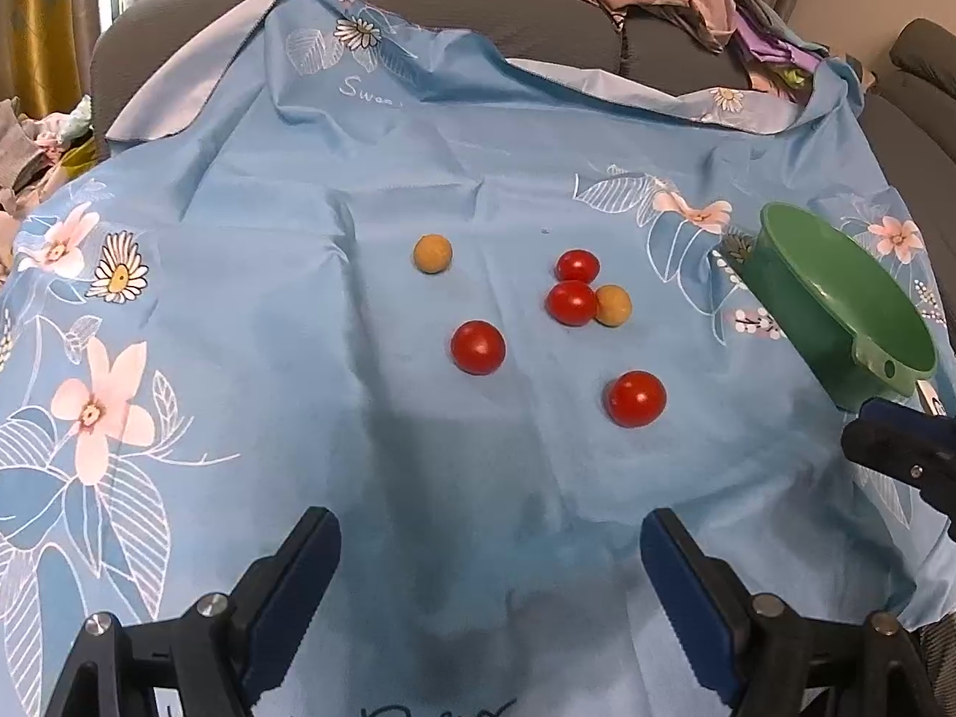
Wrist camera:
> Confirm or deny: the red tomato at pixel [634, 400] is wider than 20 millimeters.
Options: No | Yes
Yes
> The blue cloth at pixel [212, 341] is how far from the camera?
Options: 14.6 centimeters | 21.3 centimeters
21.3 centimeters
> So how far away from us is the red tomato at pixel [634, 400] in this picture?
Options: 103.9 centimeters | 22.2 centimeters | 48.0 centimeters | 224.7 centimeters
22.2 centimeters
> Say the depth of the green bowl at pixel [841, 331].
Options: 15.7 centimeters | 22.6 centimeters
22.6 centimeters
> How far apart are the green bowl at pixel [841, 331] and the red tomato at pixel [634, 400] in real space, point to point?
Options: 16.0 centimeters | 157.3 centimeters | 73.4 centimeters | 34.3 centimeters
16.0 centimeters
